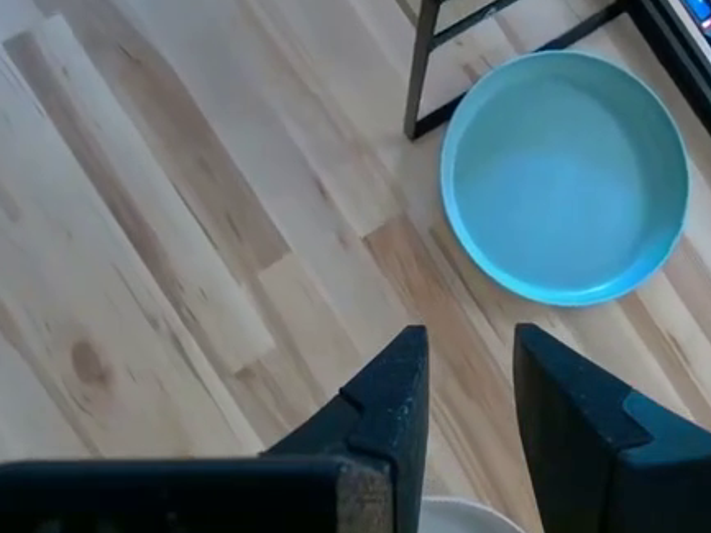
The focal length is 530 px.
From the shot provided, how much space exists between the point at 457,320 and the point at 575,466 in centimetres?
31.2

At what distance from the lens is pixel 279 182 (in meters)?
0.388

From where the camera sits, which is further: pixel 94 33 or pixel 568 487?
pixel 94 33

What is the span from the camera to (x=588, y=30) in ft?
1.284

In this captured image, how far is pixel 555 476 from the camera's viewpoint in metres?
0.078

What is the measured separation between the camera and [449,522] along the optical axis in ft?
1.204

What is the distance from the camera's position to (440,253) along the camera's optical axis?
15.06 inches

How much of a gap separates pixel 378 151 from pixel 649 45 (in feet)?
0.764

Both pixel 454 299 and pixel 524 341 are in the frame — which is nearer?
pixel 524 341

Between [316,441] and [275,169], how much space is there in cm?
34.2

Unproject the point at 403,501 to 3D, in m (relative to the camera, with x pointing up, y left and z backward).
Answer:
(-0.028, -0.006, -0.064)

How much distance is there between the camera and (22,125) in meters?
0.393

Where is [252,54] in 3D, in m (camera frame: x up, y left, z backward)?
(0.153, 0.073, -0.395)

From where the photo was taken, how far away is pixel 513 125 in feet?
1.265

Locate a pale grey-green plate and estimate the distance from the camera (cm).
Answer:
(565, 176), 38.3 cm

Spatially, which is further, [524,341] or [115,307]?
[115,307]

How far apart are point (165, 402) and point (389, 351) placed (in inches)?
12.82

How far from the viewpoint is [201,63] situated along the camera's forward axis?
0.395m
